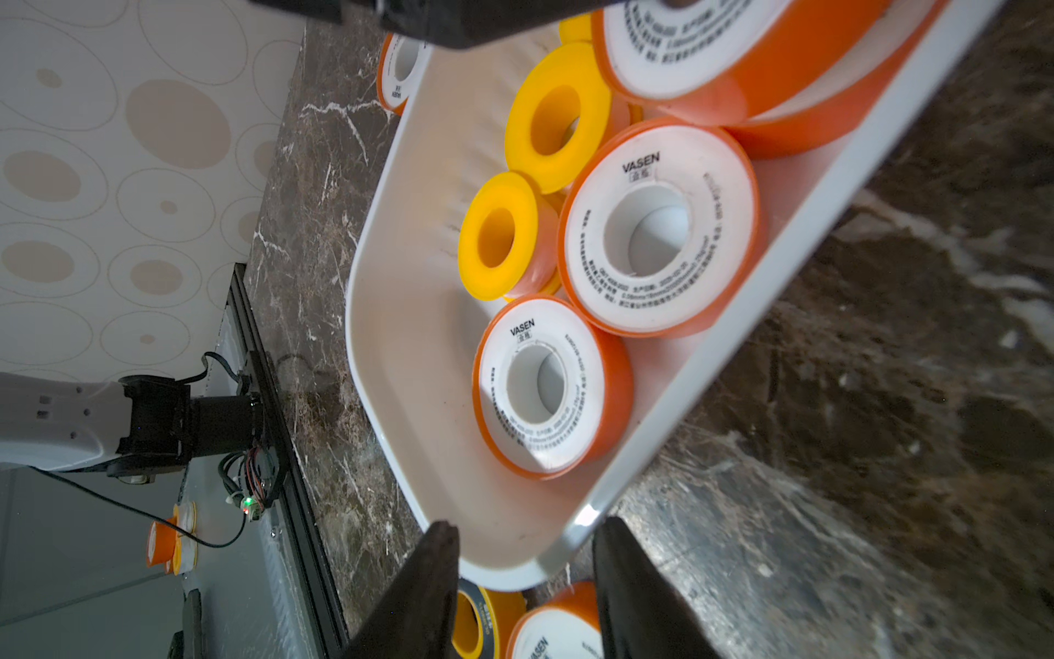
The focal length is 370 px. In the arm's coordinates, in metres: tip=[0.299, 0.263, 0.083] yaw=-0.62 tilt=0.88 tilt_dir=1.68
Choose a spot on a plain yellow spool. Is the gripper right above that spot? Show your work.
Plain yellow spool: at (565, 94)
Going straight down, the gripper lands at: (551, 526)
Offset right in the image: about -0.013 m (measured parallel to the ground, though from here the point appears right of the landing spot)
Offset up in the image: about 0.151 m
Image right, in the arm's axes = (cos(yaw), sin(yaw)) = (cos(-0.62), sin(-0.62)) = (0.814, -0.581)
Image up, in the arm's axes = (-sin(yaw), cos(yaw)) = (0.581, 0.814)
Move = offset right * image right + offset up * image up = -0.013 * (0.814, -0.581) + 0.151 * (0.581, 0.814) = (0.077, 0.130) m
Goal = tip + move = (0.299, 0.263) + (0.077, 0.130) = (0.376, 0.393) m
Distance to move = sqrt(0.077^2 + 0.130^2) = 0.151 m
Lined up (within 0.02 m)? 0.151 >= 0.02, so no
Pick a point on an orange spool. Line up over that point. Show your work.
Orange spool: at (671, 60)
Going straight down, the gripper lands at: (551, 526)
Offset right in the image: about 0.038 m
Offset up in the image: about 0.117 m
Image right, in the arm's axes = (cos(yaw), sin(yaw)) = (cos(-0.62), sin(-0.62)) = (0.814, -0.581)
Image up, in the arm's axes = (-sin(yaw), cos(yaw)) = (0.581, 0.814)
Move = offset right * image right + offset up * image up = 0.038 * (0.814, -0.581) + 0.117 * (0.581, 0.814) = (0.099, 0.073) m
Goal = tip + move = (0.299, 0.263) + (0.099, 0.073) = (0.398, 0.336) m
Distance to move = sqrt(0.099^2 + 0.073^2) = 0.123 m
Lined up to begin with (within 0.02 m)? 0.123 >= 0.02, so no
